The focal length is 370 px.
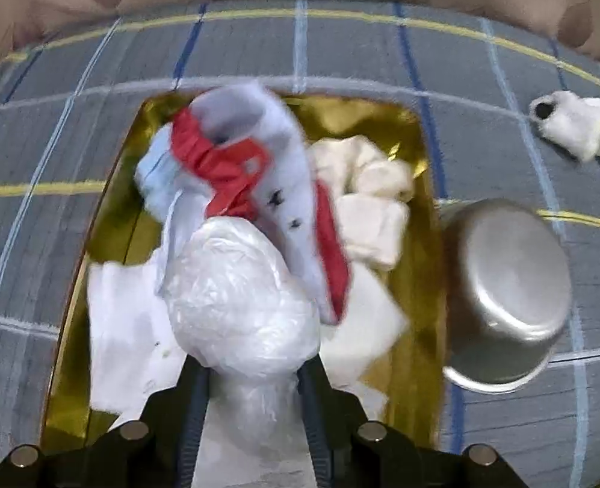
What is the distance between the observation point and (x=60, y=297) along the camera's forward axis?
0.200 metres

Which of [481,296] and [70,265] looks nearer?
[481,296]

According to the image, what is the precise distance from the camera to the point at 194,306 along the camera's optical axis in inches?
4.29

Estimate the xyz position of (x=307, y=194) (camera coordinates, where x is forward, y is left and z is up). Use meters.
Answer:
(0.151, -0.003, 0.020)

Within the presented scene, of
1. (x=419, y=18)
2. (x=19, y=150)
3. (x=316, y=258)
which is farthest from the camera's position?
(x=419, y=18)

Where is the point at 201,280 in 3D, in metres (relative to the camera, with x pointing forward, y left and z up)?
(0.110, 0.030, -0.011)

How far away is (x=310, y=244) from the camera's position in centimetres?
14.3

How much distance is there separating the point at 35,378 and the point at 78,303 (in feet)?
0.253

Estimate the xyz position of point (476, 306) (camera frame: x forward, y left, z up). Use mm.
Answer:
(173, -91, -31)

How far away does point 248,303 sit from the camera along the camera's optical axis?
0.109 meters

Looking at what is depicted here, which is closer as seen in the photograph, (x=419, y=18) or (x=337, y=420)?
(x=337, y=420)

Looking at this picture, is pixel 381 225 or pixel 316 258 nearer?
pixel 316 258

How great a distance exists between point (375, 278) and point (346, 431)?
113mm

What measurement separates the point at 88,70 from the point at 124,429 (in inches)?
14.09

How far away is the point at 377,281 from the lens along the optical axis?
186mm

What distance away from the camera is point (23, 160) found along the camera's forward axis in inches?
9.77

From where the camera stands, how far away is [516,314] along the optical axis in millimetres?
169

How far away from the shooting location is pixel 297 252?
144mm

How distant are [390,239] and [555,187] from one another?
19.6cm

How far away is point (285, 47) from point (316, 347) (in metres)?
0.285

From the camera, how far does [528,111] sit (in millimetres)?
296

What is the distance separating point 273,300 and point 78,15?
1.467 feet

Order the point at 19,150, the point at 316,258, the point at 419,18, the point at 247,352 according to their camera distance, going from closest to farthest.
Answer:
the point at 247,352
the point at 316,258
the point at 19,150
the point at 419,18
